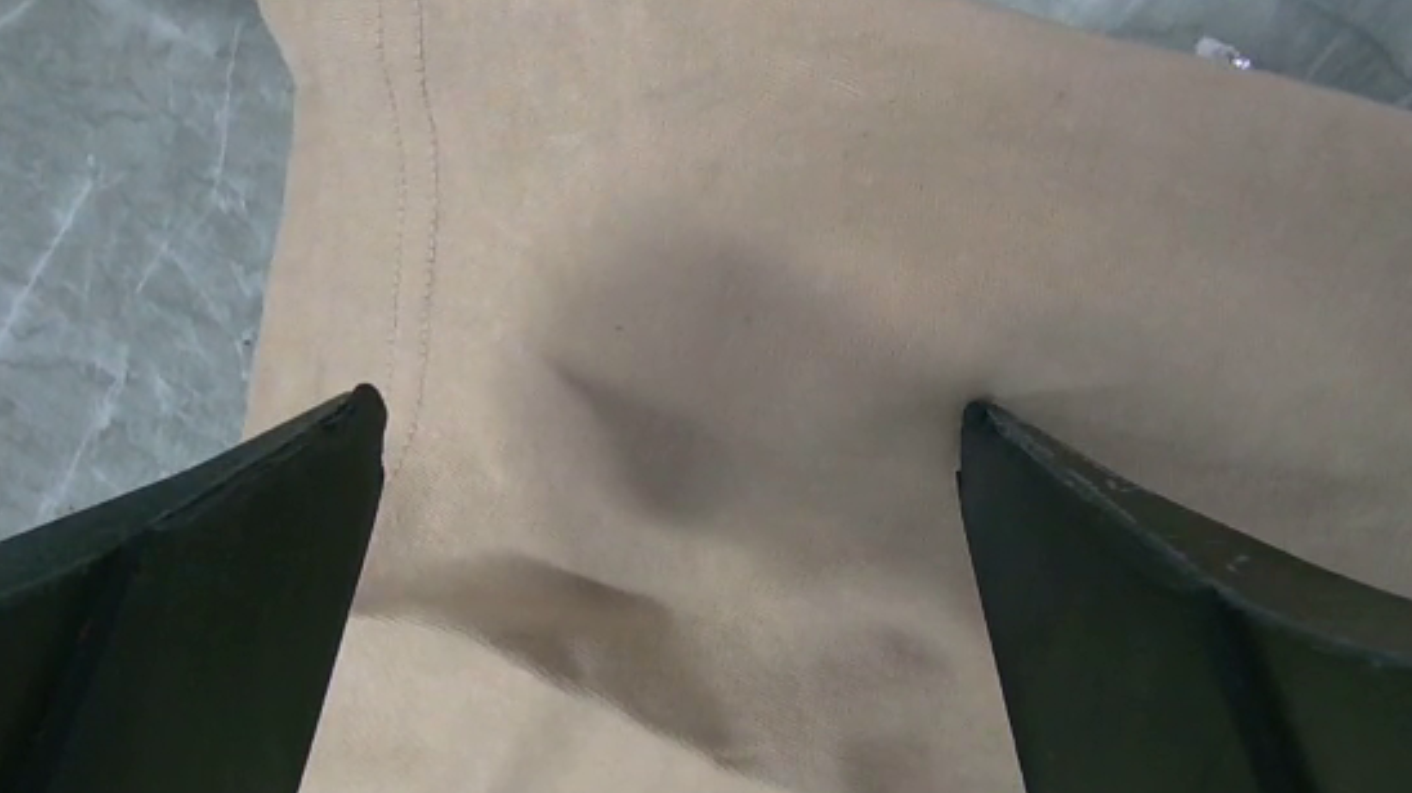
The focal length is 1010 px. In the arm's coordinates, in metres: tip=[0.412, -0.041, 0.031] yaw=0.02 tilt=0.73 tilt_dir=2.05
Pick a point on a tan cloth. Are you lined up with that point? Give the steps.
Tan cloth: pixel (676, 220)
Spot straight below the gripper: (717, 385)
Gap right in the image ≈ -0.007 m
Gap up in the image ≈ 0.026 m
Image right, in the arm's axes = (cos(yaw), sin(yaw)) = (cos(0.02), sin(0.02)) = (1.000, 0.020)
Image up, in the arm's axes = (-sin(yaw), cos(yaw)) = (-0.020, 1.000)
Move = gap right × image right + gap up × image up = -0.007 × (1.000, 0.020) + 0.026 × (-0.020, 1.000) = (-0.008, 0.026) m
Goal = tip + move = (0.412, -0.041) + (-0.008, 0.026) = (0.404, -0.015) m
Length of the move = √((-0.008)² + 0.026²) = 0.027 m
Lined up (within 0.02 m)? 0.027 ≥ 0.02, so no
